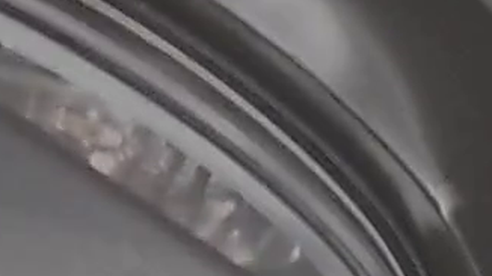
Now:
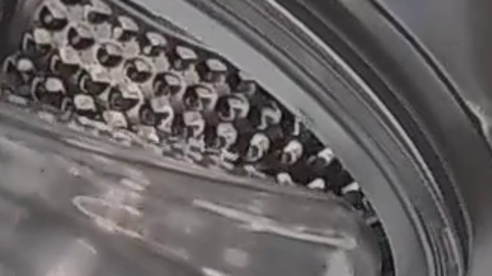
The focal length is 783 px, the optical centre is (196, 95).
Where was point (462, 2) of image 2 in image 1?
[417, 84]
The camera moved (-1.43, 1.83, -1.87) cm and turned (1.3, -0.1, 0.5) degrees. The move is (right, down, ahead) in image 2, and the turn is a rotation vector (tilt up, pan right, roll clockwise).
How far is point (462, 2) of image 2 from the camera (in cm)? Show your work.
Match in image 1: (417, 84)
Lens distortion: too large to triangulate
Depth by eye: about 14.4 cm
